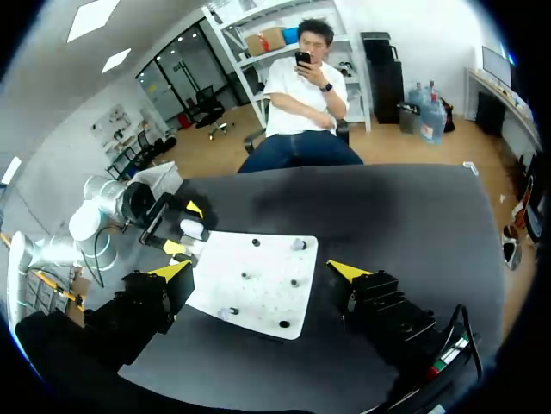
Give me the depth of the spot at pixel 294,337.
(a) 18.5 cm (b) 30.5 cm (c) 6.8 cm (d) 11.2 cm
(a)
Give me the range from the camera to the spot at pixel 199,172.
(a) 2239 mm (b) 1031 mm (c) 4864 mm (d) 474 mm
(a)
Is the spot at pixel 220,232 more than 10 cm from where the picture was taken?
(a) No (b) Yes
(b)
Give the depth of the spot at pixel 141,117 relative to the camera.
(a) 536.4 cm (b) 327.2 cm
(b)
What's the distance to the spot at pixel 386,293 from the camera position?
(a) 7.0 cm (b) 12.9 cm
(a)
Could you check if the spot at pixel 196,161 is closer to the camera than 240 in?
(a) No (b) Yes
(b)
